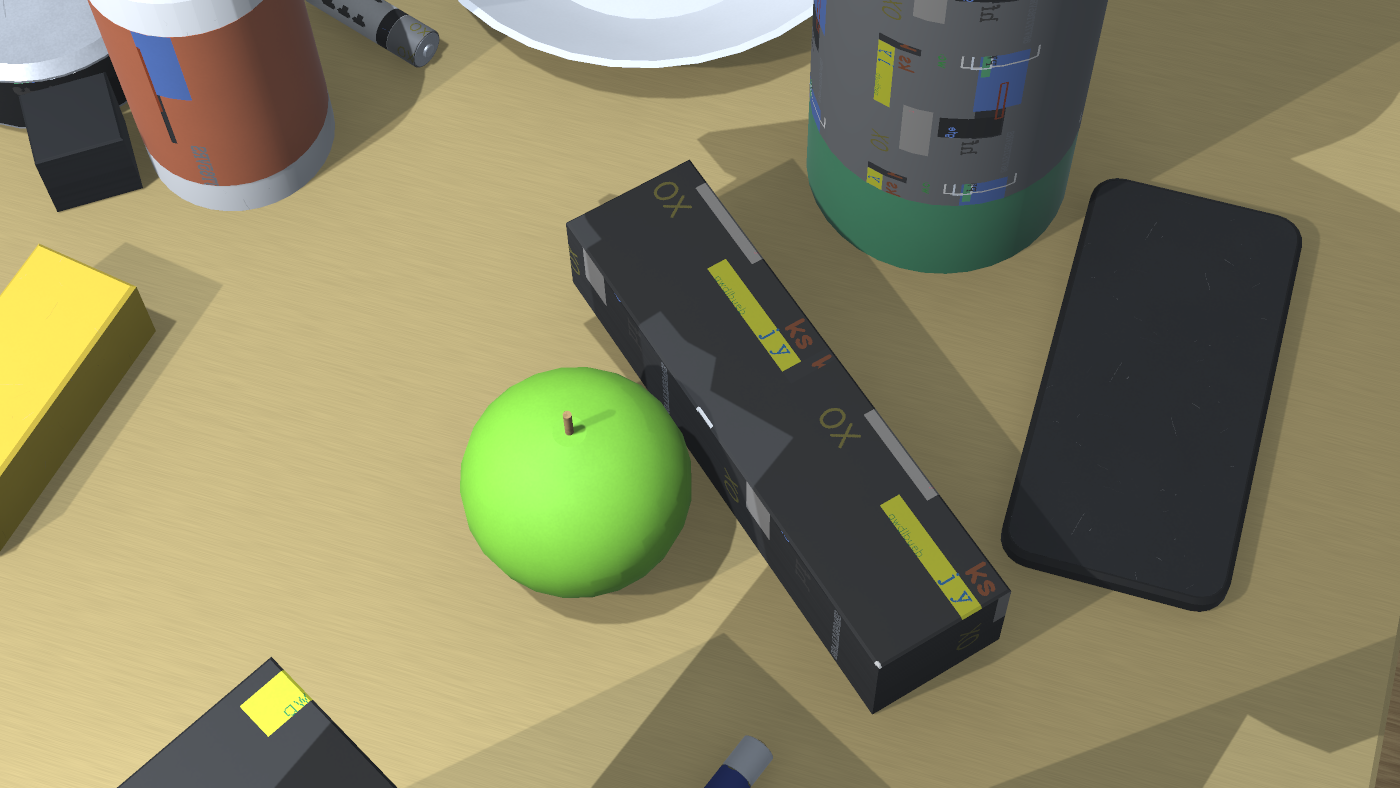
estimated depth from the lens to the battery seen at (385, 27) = 78.2 cm.
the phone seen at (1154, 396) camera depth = 71.3 cm.
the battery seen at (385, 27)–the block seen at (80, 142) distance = 11.1 cm.
